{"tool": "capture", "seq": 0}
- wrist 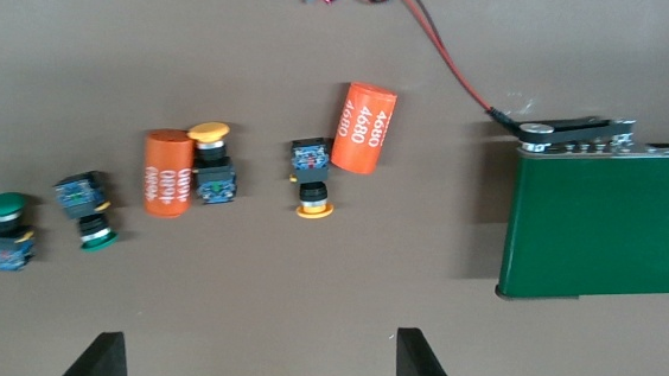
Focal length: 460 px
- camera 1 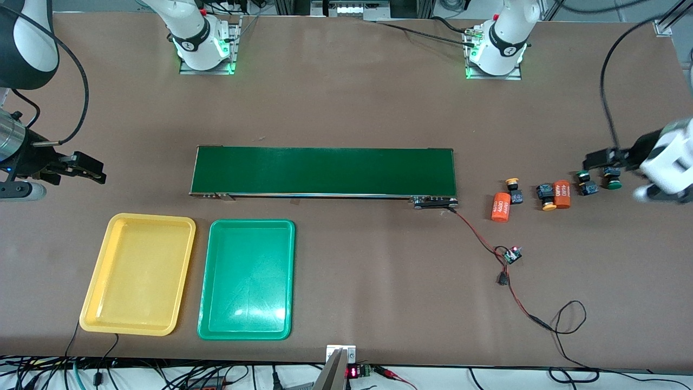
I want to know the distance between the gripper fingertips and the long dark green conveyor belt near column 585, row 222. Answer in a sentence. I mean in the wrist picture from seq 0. It's 40.2 cm.
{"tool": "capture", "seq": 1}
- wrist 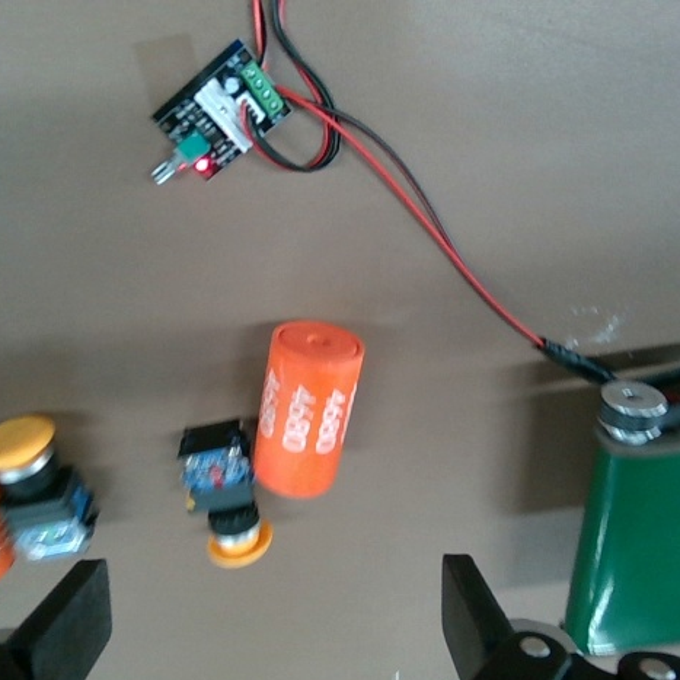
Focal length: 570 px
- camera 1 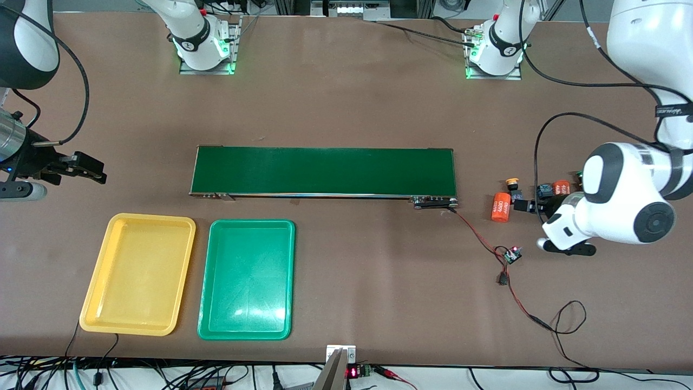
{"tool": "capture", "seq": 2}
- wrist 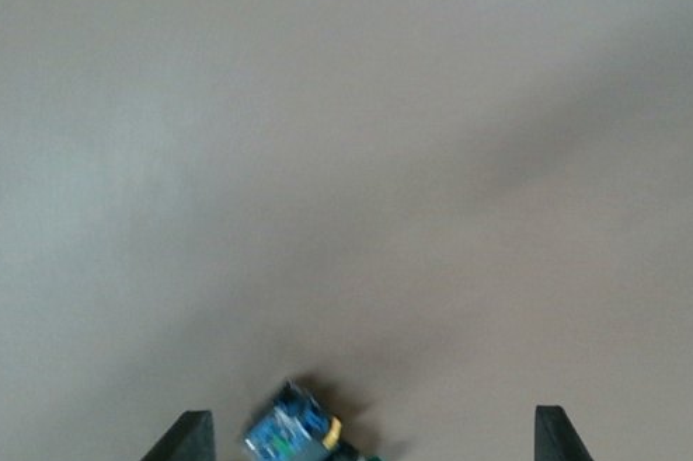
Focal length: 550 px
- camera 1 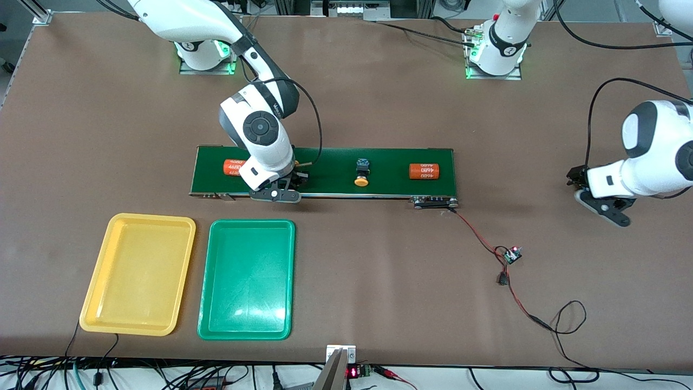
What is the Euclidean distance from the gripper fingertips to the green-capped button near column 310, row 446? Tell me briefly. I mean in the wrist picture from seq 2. About 14.9 cm straight-line.
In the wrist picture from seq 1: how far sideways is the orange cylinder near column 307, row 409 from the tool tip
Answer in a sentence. That's 0.7 cm right.
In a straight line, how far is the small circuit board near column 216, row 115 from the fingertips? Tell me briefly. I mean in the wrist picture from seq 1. Estimated at 18.2 cm.
